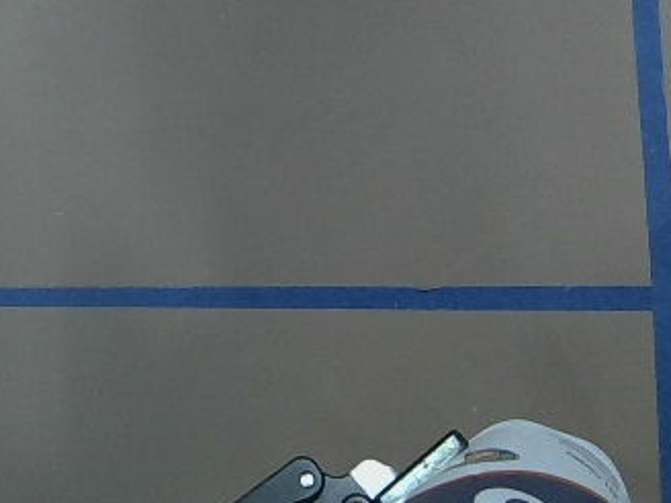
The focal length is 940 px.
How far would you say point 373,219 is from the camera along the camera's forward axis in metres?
0.423

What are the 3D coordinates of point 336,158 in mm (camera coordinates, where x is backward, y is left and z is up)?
(-428, 0, 42)

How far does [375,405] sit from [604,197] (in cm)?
13.1

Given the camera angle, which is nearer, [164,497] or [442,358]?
[442,358]

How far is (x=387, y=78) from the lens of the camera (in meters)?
0.422

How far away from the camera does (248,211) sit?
1.442 feet

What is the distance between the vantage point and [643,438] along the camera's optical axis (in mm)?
391

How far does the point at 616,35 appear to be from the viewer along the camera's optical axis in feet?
1.295

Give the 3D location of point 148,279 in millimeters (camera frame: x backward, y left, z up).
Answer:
(-454, 91, -14)

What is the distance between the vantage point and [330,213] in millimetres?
428

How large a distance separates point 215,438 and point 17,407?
11.1cm

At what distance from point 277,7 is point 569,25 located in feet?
0.431

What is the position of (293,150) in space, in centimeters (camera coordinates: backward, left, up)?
(-43.4, 1.9, 4.7)

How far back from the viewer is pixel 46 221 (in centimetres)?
47.1

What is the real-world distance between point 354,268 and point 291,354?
0.162 ft

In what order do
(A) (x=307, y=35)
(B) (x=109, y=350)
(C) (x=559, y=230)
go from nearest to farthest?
(C) (x=559, y=230), (A) (x=307, y=35), (B) (x=109, y=350)

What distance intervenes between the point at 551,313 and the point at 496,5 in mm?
133

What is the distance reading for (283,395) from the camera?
1.423 ft

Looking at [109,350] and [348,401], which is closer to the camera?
[348,401]

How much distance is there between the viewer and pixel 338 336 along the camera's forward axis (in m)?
0.427

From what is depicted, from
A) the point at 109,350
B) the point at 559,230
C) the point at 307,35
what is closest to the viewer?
the point at 559,230

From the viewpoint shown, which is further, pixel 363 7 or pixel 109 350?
pixel 109 350

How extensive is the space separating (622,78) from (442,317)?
0.124 metres
